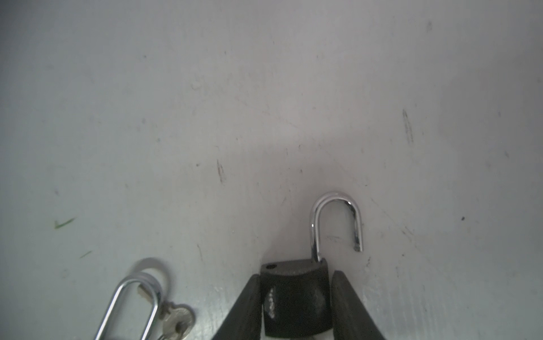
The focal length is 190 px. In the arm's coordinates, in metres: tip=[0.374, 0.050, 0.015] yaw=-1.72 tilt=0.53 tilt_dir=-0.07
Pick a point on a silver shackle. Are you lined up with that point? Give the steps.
Silver shackle: at (331, 196)
Spot straight below the gripper: (291, 289)
Offset right in the picture ≈ 0.021 m
Offset up in the picture ≈ 0.044 m
Picture right, in the arm's axes = (cos(yaw), sin(yaw)) = (cos(-1.72), sin(-1.72)) = (-0.149, -0.989)
Picture up, in the arm's axes = (-sin(yaw), cos(yaw)) = (0.989, -0.149)
Move = offset right · picture right + offset up · picture up = 0.021 · (-0.149, -0.989) + 0.044 · (0.989, -0.149) = (0.040, -0.027) m
New position = tip + move = (0.374, 0.050) + (0.040, -0.027) = (0.414, 0.023) m
Distance to move = √(0.040² + (-0.027)²) = 0.048 m
Lined up (within 0.02 m)? 0.048 ≥ 0.02, so no
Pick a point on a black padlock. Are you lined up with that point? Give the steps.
Black padlock: at (295, 284)
Spot straight below the gripper: (291, 289)
Offset right in the picture ≈ 0.003 m
Offset up in the picture ≈ 0.008 m
Picture right, in the arm's axes = (cos(yaw), sin(yaw)) = (cos(-1.72), sin(-1.72)) = (-0.149, -0.989)
Picture up, in the arm's axes = (-sin(yaw), cos(yaw)) = (0.989, -0.149)
Move = offset right · picture right + offset up · picture up = 0.003 · (-0.149, -0.989) + 0.008 · (0.989, -0.149) = (0.007, -0.004) m
New position = tip + move = (0.374, 0.050) + (0.007, -0.004) = (0.381, 0.046) m
Distance to move = √(0.007² + (-0.004)²) = 0.008 m
Lined up (within 0.02 m)? 0.008 < 0.02, so yes
